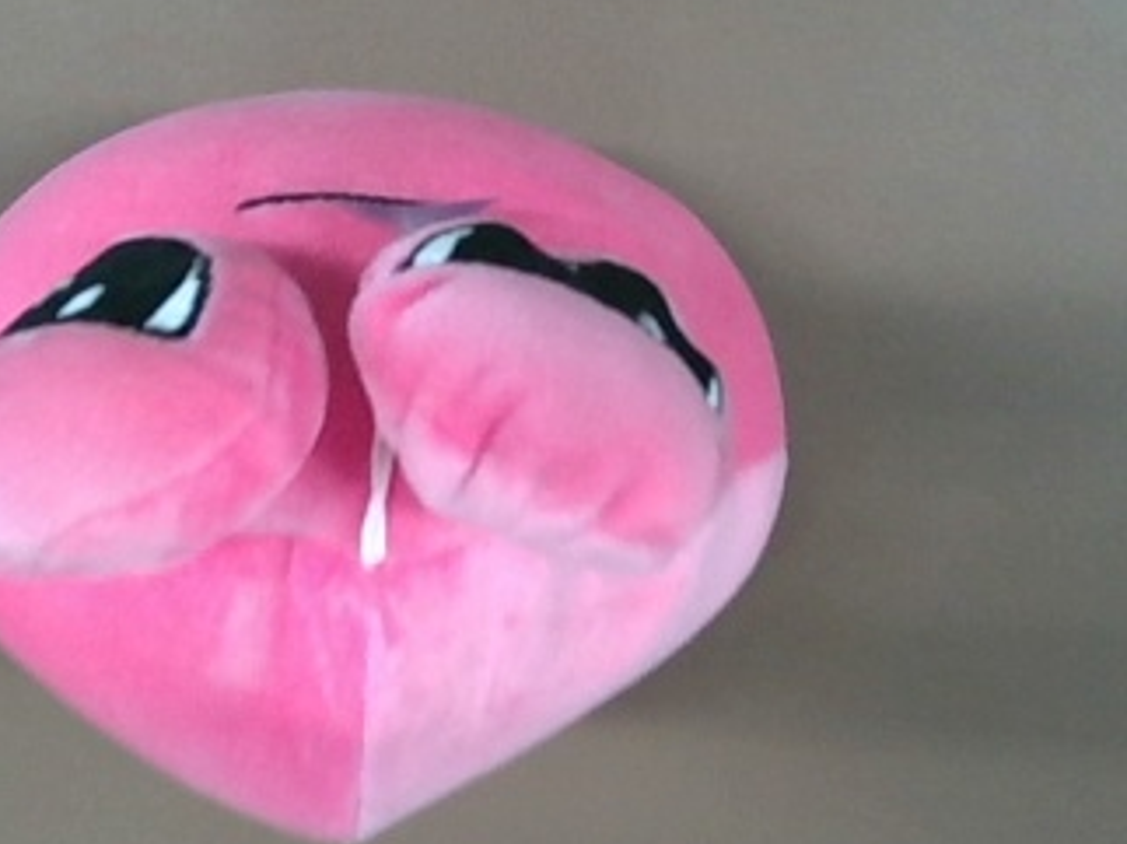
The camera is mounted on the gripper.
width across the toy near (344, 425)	6.3 in
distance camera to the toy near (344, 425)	7.9 in
